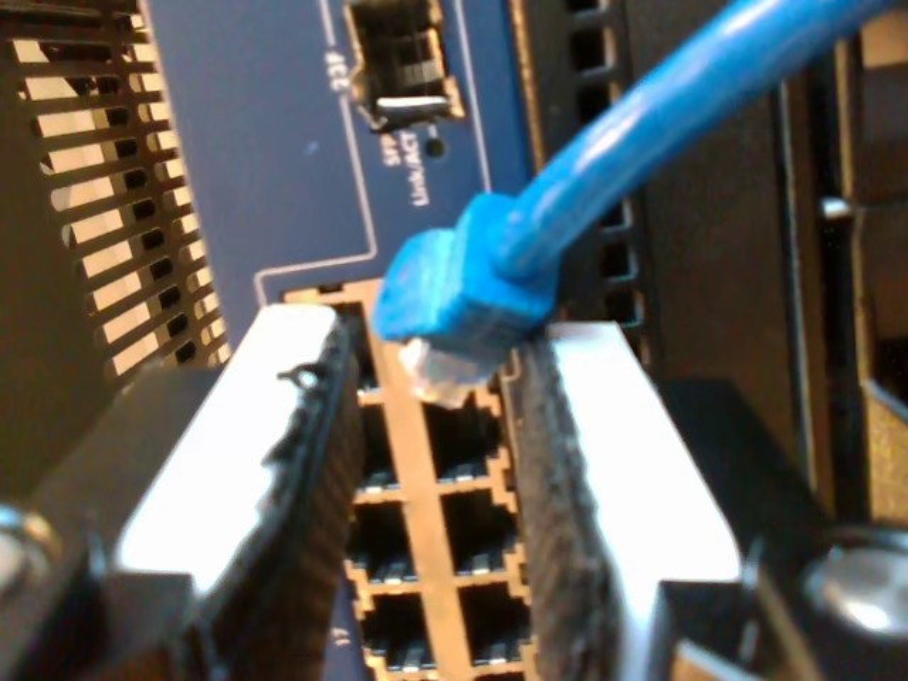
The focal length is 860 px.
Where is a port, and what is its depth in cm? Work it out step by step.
Pixel: (405, 88)
Endpoints: (355, 68), (443, 50)
Apparent size = sqrt((443 - 355)^2 + (68 - 50)^2) = 90 px
Real size: about 1.1 cm
Depth = focal length * real size / apparent size = 860 * 1.1 / 90 = 10.5 cm
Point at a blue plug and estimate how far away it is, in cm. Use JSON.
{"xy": [468, 290], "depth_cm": 9.0}
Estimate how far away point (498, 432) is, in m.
0.119
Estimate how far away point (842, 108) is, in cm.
9.2
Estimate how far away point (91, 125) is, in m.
0.380
